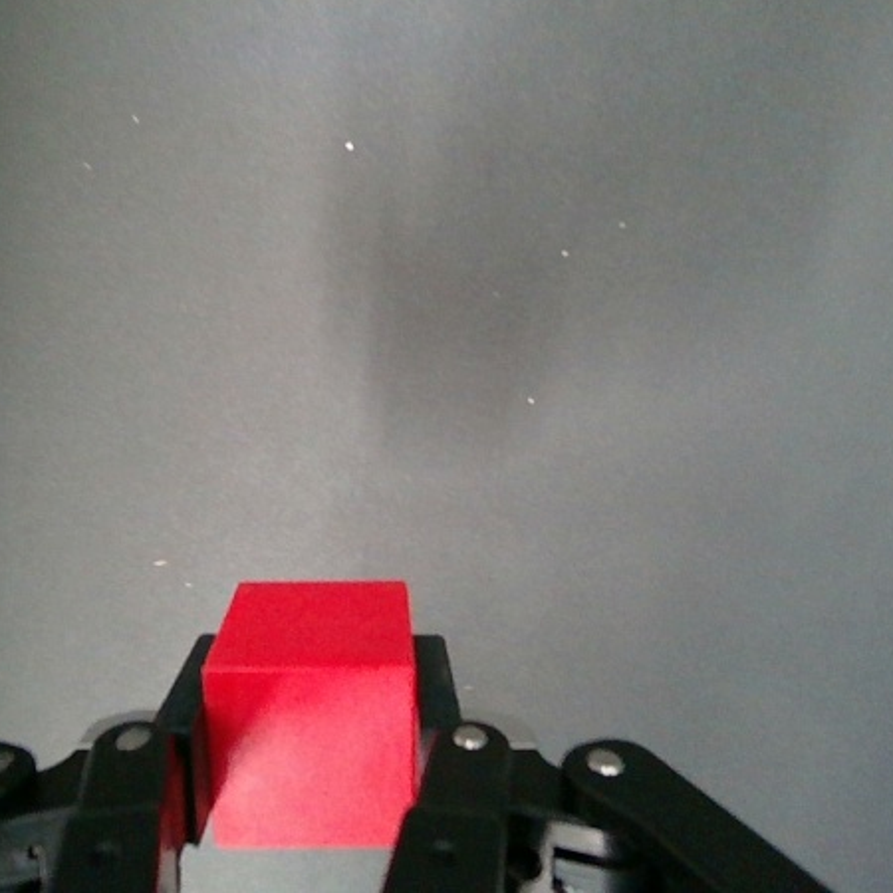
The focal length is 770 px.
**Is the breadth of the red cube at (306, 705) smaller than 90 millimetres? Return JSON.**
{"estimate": true}

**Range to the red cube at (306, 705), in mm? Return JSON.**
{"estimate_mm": 126}

